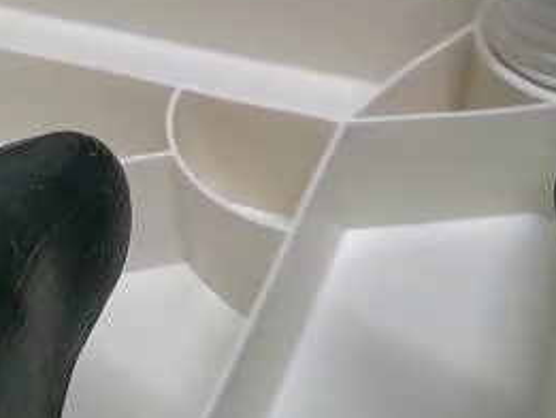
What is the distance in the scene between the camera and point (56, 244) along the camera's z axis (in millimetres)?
79

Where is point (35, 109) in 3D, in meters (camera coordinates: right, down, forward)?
(-0.062, -0.026, 0.219)

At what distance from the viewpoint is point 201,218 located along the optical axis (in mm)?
173

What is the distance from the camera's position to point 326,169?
6.63 inches

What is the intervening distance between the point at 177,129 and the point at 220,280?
1.32 inches

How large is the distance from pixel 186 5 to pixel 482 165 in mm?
90

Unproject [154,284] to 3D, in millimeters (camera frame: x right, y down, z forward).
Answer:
(-25, 15, 180)

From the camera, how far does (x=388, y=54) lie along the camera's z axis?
0.208 metres

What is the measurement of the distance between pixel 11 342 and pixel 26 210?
14mm

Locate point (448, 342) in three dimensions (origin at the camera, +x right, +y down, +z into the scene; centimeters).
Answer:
(3.1, 2.4, 16.0)

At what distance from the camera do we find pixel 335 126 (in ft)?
0.571

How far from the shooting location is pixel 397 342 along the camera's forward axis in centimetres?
16.1

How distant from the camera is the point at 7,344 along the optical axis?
0.218 ft

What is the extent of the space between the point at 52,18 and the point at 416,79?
104mm

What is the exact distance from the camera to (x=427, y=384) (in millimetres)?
154

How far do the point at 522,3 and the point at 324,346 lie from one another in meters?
0.075

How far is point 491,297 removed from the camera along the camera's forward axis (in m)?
0.167

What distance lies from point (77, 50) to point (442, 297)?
0.373 feet
